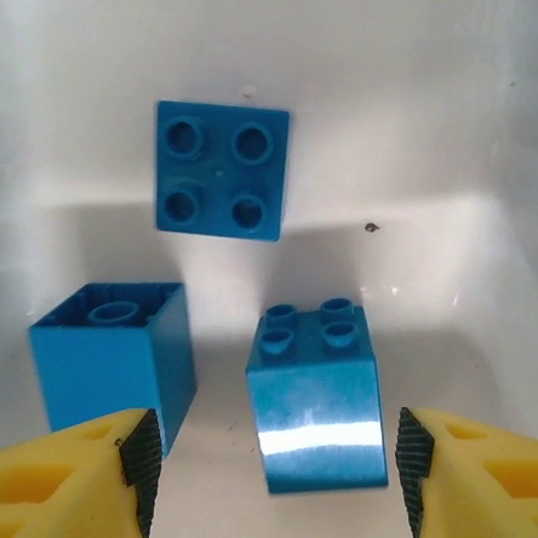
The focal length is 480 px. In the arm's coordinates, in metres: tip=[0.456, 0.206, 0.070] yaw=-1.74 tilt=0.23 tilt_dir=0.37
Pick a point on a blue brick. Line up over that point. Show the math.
Blue brick: pixel (318, 398)
Going straight down, the gripper lands at: (290, 374)
Error right in the image ≈ 0.006 m
Error up in the image ≈ -0.007 m
Image right, in the arm's axes = (cos(yaw), sin(yaw)) = (cos(-1.74), sin(-1.74)) = (-0.168, -0.986)
Image up, in the arm's axes = (-sin(yaw), cos(yaw)) = (0.986, -0.168)
Move = error right × image right + error up × image up = 0.006 × (-0.168, -0.986) + (-0.007) × (0.986, -0.168) = (-0.008, -0.005) m
New position = tip + move = (0.456, 0.206) + (-0.008, -0.005) = (0.448, 0.201) m
Distance to move = √((-0.008)² + (-0.005)²) = 0.009 m
Lined up to begin with (within 0.02 m)? 0.009 < 0.02, so yes
